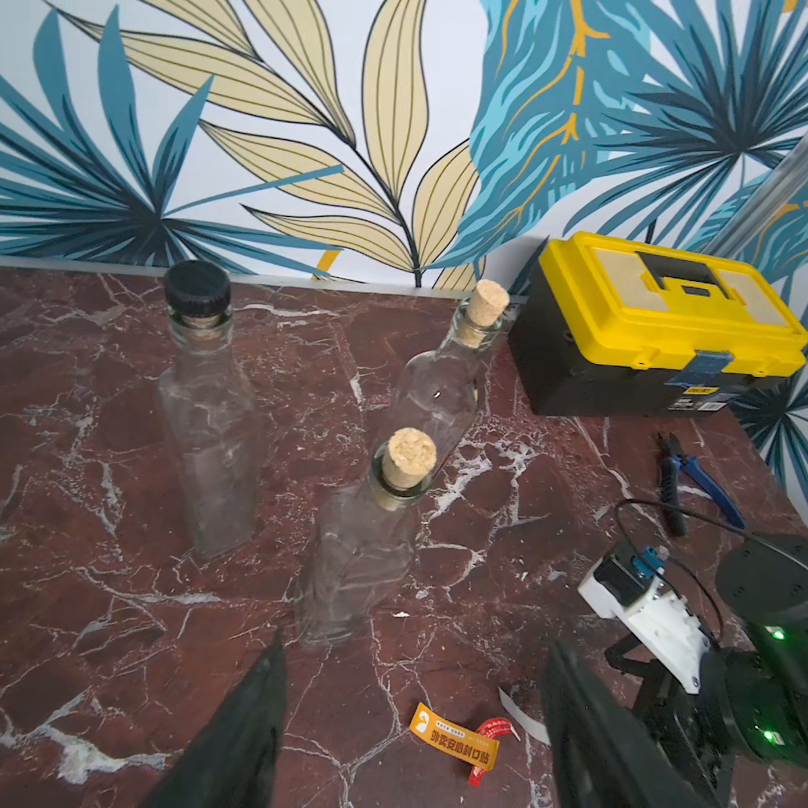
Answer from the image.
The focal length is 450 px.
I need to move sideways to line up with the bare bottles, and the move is 4.8 inches to the left.
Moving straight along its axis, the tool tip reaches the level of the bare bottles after 6.5 inches.
